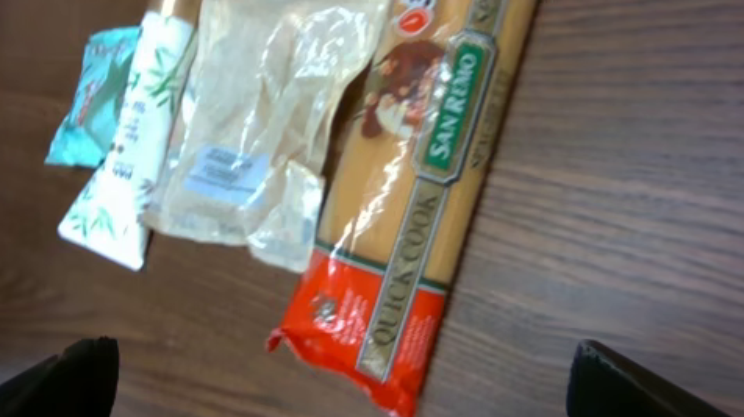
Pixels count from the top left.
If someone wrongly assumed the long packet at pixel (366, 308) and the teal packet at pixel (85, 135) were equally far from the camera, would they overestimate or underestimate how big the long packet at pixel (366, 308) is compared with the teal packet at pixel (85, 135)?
overestimate

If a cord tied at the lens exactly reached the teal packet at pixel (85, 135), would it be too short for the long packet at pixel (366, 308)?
no

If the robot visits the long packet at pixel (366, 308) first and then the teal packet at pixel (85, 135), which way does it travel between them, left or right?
left

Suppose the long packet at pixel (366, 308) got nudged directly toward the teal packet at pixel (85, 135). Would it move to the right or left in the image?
left

